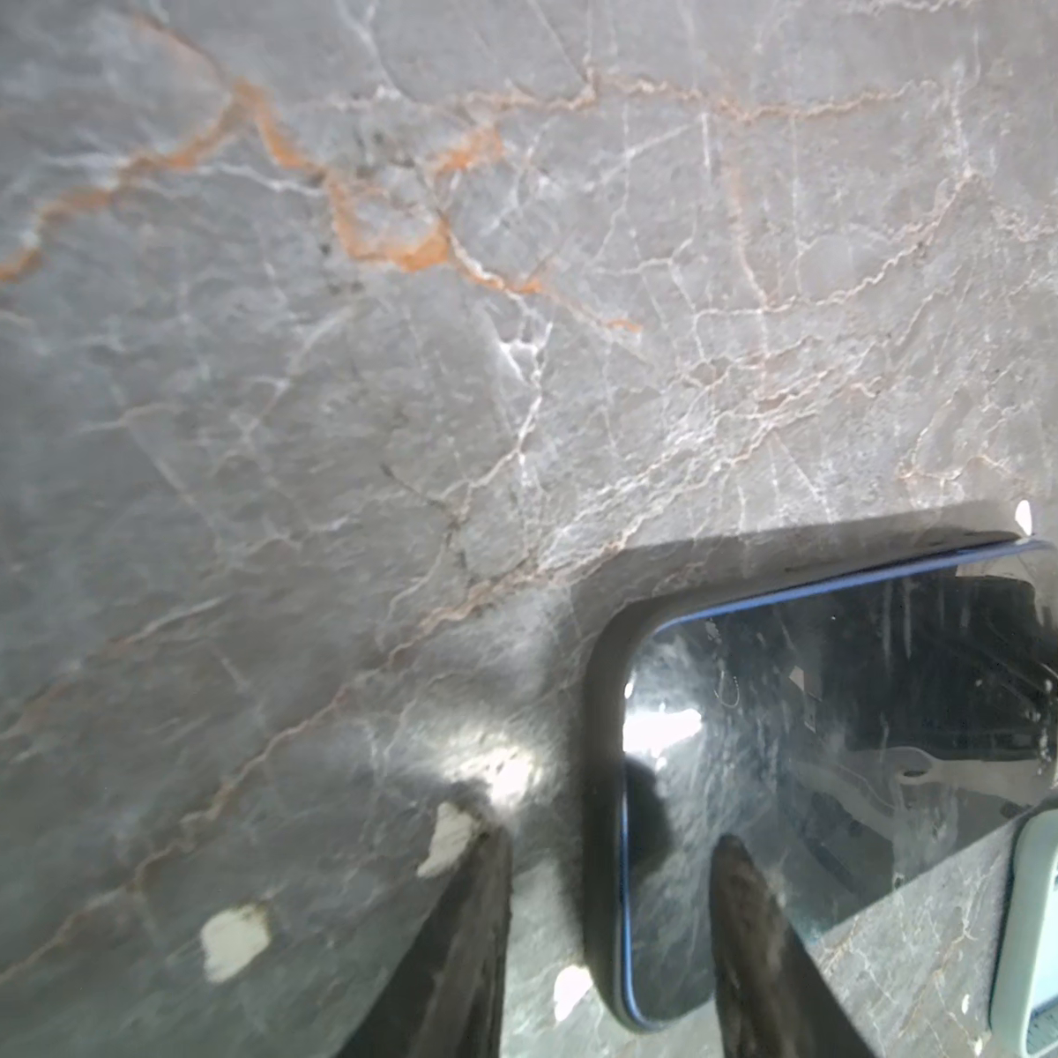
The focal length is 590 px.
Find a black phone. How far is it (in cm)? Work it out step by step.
Location: (828, 714)
Endpoints: (788, 572), (851, 915)
Apparent size = sqrt((851 - 788)^2 + (915 - 572)^2) = 349 px
True size: about 7.3 cm
Depth = focal length * true size / apparent size = 590 * 7.3 / 349 = 12.3 cm
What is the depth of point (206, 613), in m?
0.08
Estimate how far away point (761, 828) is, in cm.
11.1
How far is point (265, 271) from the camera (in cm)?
7.7
